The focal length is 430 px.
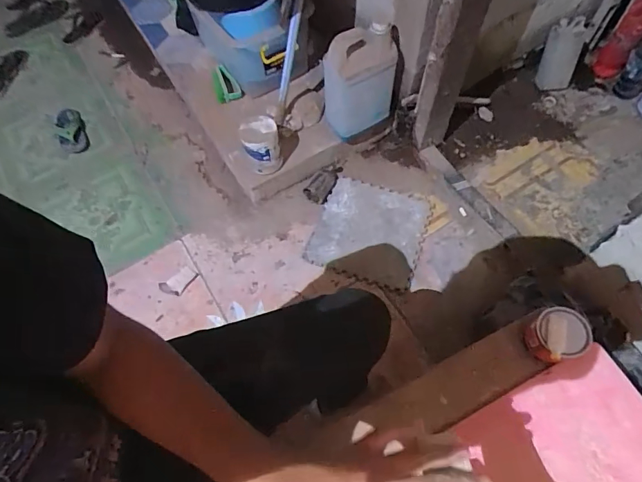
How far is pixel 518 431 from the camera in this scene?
626 millimetres

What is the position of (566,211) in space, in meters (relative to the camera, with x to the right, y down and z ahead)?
(0.705, -0.085, 1.242)

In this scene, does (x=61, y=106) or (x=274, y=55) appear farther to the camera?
(x=61, y=106)

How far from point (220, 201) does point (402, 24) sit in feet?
2.31

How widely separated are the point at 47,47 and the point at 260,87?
0.88 meters

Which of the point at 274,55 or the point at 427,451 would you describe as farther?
the point at 274,55

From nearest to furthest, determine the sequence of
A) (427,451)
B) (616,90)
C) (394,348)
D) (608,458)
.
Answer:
(427,451) < (608,458) < (394,348) < (616,90)

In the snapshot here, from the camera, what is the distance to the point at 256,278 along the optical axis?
1.19m

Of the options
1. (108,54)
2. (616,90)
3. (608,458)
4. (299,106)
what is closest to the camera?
(608,458)

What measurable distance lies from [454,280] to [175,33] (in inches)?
48.44

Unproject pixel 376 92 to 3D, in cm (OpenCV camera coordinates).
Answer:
(14.5, -38.7, 112.7)

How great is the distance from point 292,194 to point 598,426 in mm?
929

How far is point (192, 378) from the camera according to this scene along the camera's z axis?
1.379 ft

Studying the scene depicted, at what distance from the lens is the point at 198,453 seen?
0.39 metres

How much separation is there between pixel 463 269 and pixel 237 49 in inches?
34.23

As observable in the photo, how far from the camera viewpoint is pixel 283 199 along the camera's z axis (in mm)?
1303

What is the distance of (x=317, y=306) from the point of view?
0.61 meters

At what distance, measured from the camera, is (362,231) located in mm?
1232

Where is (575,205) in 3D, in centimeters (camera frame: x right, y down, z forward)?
(73.3, -10.2, 124.1)

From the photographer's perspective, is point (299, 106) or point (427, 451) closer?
point (427, 451)

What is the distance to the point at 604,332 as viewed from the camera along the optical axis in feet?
2.54

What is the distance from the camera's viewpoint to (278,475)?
0.35 metres

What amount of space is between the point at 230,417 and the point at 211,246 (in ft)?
2.93
